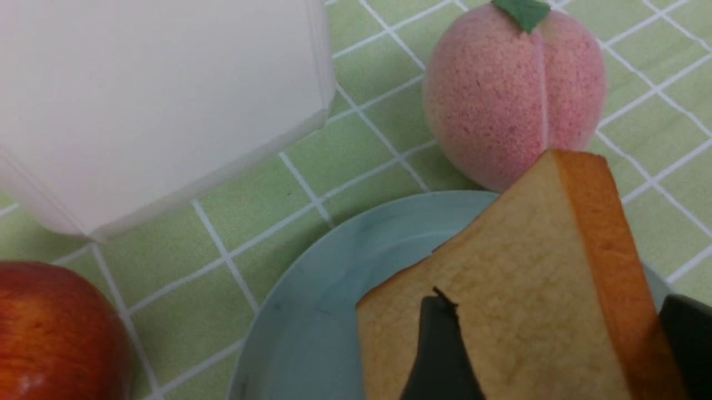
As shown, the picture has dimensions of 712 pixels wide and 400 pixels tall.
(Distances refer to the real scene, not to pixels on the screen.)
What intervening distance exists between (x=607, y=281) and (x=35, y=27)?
0.147m

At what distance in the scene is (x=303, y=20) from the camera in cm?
17.7

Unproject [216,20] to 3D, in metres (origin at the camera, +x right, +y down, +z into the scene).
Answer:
(-0.044, -0.058, 0.156)

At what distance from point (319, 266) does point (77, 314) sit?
0.295 ft

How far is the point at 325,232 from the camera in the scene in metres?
0.238

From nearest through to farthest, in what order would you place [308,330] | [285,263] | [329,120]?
1. [308,330]
2. [285,263]
3. [329,120]

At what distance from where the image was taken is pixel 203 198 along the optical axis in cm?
24.7

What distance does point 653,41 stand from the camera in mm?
303

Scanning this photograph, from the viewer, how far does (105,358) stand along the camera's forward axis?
0.546 feet

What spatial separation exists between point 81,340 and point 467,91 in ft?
0.527

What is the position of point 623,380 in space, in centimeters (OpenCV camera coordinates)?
(4.8, 3.2, 9.1)

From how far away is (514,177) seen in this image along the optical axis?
20.0 cm

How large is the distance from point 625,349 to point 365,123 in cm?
19.7

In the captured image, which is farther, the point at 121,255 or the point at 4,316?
the point at 121,255

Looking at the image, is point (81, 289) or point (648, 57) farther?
point (648, 57)

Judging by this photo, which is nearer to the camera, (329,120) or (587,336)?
(587,336)

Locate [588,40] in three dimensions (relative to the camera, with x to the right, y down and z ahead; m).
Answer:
(0.091, -0.066, 0.200)

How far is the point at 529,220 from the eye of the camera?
119 mm

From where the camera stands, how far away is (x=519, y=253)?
0.393ft

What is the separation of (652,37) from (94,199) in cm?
31.6

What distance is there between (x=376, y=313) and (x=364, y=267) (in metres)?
0.046

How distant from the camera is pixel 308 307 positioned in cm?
21.1

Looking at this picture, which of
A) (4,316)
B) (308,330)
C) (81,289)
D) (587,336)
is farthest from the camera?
(308,330)
